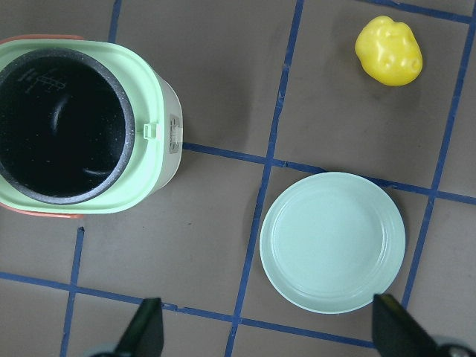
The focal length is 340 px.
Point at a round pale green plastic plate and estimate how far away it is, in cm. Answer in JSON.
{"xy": [332, 238], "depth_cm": 49.1}
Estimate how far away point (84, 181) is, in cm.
39.5
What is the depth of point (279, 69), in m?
0.475
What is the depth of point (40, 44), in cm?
32.3
